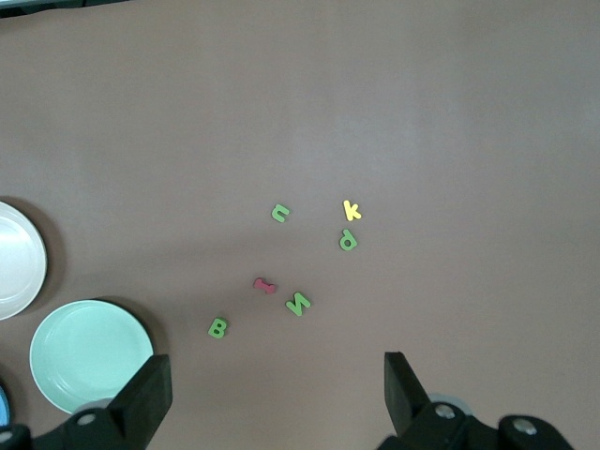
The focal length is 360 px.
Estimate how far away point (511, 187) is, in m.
0.587
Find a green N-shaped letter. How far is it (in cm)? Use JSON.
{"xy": [301, 300], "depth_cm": 59.6}
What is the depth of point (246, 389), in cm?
61.5
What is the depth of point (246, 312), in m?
0.603
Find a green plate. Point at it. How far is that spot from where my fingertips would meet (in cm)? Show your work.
Where the fingertips would meet: at (277, 358), depth: about 16.4 cm
Green plate: at (90, 346), depth: about 60.0 cm
Forward = object depth - fingertip depth = 60.0 - 16.4 = 43.6 cm
Right of the fingertips: about -34.2 cm
Down from the fingertips: about 14.0 cm
Distance = sqrt(forward^2 + right^2 + down^2) = sqrt(43.6^2 + (-34.2)^2 + 14.0^2) = 57.2 cm
